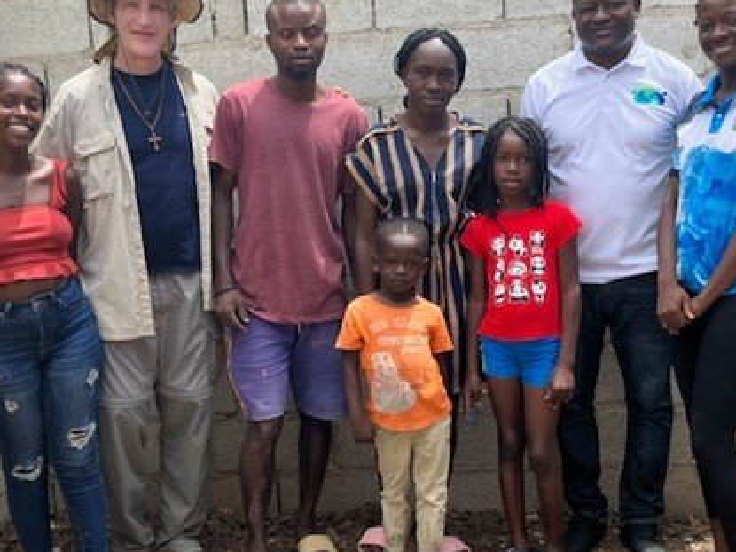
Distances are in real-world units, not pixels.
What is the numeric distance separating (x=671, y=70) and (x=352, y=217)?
122 cm

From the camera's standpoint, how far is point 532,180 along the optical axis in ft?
11.2

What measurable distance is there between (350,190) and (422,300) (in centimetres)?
48

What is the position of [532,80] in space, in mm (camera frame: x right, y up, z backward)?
(591, 697, -3673)

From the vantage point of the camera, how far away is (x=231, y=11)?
13.5 feet

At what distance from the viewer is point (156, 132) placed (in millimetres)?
3549

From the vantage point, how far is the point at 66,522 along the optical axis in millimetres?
4386

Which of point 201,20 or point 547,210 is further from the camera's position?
point 201,20

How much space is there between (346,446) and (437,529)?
0.84 metres

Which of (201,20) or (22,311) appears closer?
(22,311)

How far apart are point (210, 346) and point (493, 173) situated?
123 cm

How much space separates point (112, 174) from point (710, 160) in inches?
77.1

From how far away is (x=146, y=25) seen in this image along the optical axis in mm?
3560

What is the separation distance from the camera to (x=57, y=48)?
420 cm

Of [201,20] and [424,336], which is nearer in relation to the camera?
[424,336]

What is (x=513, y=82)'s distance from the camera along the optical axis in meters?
4.08

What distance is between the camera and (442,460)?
11.6 ft

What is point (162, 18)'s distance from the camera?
3619mm

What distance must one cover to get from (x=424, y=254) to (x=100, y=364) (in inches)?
46.5

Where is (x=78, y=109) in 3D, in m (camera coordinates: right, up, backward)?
(-1.00, 0.57, -3.53)

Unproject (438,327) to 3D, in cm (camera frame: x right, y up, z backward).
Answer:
(24, -17, -341)
